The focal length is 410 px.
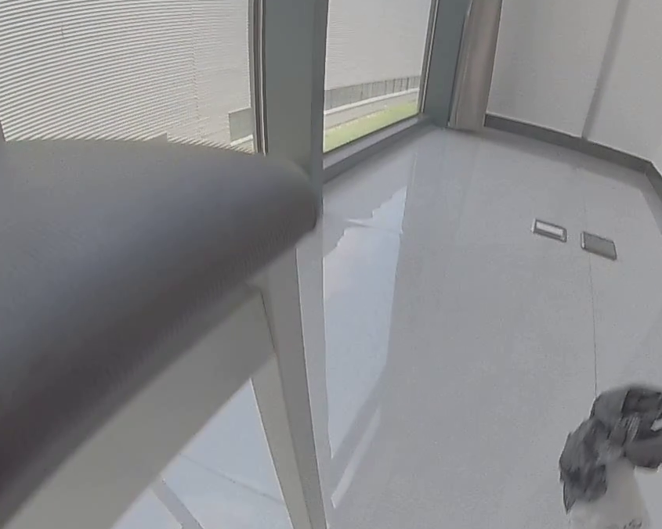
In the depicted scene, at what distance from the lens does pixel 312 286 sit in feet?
2.94

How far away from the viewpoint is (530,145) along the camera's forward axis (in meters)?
2.20

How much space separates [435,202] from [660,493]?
3.519 ft

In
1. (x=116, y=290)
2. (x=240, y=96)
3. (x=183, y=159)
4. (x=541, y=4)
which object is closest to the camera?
(x=116, y=290)

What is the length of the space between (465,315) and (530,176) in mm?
1160

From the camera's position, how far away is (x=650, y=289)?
36.27 inches

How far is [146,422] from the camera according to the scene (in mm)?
133

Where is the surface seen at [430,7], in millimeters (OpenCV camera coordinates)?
(461, -1404, 2030)

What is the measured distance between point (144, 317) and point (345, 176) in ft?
4.70

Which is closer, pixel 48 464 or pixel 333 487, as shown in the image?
pixel 48 464

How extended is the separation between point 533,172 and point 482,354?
1.35 m

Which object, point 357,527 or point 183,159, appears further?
point 357,527

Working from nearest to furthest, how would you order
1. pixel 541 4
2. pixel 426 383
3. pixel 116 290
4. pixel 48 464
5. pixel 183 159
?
pixel 48 464 → pixel 116 290 → pixel 183 159 → pixel 426 383 → pixel 541 4

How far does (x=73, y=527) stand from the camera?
0.10 metres

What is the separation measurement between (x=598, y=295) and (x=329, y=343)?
69.3 centimetres

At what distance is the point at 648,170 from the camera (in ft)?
6.65

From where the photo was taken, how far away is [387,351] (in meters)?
0.71

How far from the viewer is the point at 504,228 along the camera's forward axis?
118.4 centimetres

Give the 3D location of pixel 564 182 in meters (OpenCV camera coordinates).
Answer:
(1.021, -0.415, 1.661)

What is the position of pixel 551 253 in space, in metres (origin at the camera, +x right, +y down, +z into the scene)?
(0.620, -0.053, 1.060)

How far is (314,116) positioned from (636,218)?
1307mm

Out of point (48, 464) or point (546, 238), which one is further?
point (546, 238)

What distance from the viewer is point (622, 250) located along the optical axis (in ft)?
3.67
